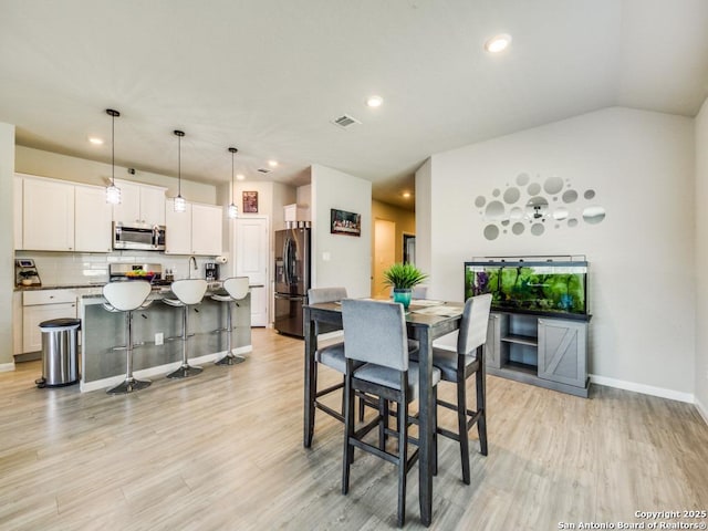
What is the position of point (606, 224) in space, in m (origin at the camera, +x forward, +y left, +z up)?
(3.03, -2.54, 0.42)

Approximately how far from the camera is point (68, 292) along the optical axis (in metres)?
3.95

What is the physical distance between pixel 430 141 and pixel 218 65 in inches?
98.6

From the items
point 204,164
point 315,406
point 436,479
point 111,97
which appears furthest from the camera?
point 204,164

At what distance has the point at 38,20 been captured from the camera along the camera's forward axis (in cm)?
191

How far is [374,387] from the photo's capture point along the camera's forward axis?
1.59 meters

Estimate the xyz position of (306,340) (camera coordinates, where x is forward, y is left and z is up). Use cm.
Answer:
(201, 31, -50)

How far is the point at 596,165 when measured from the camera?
3076 mm

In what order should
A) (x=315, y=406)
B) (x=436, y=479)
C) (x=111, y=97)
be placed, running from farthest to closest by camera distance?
(x=111, y=97), (x=315, y=406), (x=436, y=479)

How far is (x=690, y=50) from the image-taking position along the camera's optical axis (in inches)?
77.4

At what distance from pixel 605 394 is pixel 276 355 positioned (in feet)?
11.8

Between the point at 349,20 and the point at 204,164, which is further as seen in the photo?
the point at 204,164

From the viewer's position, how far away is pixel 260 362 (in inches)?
148

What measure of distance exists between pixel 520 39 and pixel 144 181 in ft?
18.3

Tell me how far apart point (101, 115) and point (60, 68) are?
0.86 metres

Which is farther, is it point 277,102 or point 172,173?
point 172,173

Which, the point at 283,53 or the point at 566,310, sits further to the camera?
the point at 566,310

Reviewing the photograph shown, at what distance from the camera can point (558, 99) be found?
2.82 metres

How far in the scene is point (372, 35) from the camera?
205 cm

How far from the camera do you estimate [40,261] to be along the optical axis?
13.6 ft

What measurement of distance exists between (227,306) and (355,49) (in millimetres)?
3183

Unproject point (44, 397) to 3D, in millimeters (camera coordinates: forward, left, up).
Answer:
(2740, 2805, -1199)

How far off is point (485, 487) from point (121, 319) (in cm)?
345
